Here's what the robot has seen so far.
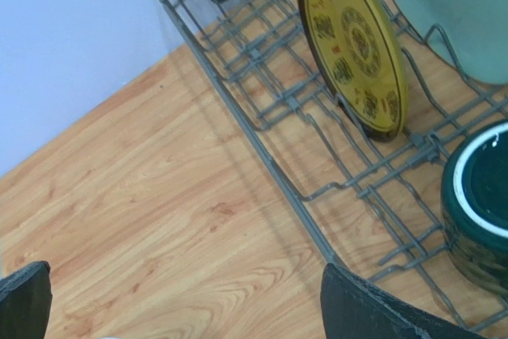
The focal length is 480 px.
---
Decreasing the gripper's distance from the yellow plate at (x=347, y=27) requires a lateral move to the right.
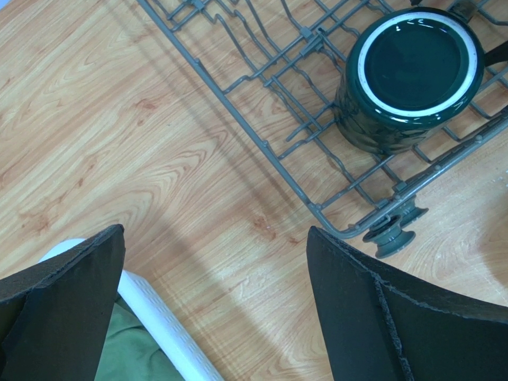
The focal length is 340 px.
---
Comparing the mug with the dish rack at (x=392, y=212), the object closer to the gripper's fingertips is the dish rack.
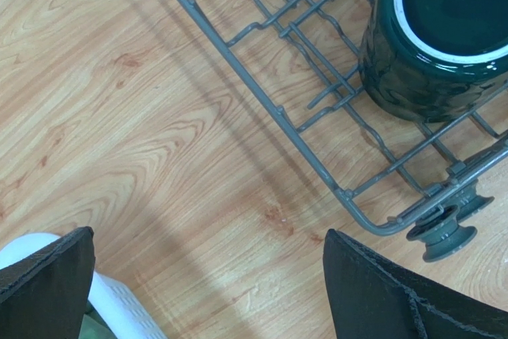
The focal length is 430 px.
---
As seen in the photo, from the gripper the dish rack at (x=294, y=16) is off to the right.
